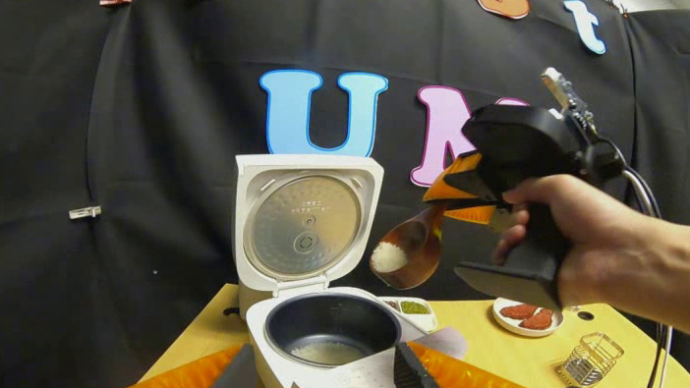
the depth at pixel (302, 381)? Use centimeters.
26.9
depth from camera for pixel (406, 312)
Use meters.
0.715
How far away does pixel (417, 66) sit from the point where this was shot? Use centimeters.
77.1
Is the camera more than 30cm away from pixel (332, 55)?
Yes
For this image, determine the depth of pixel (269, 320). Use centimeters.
42.3
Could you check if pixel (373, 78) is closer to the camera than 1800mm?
Yes
